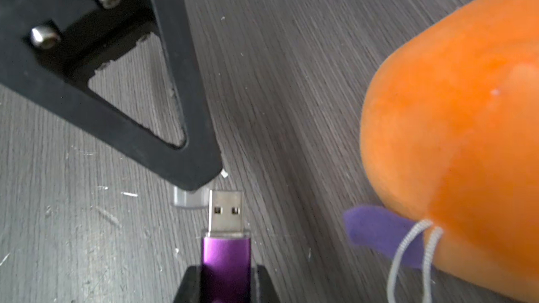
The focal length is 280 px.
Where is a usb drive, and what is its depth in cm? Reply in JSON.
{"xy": [225, 248], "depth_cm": 9.2}
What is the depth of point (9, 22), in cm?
7.4
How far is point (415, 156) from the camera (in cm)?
9.6
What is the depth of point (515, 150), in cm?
7.5
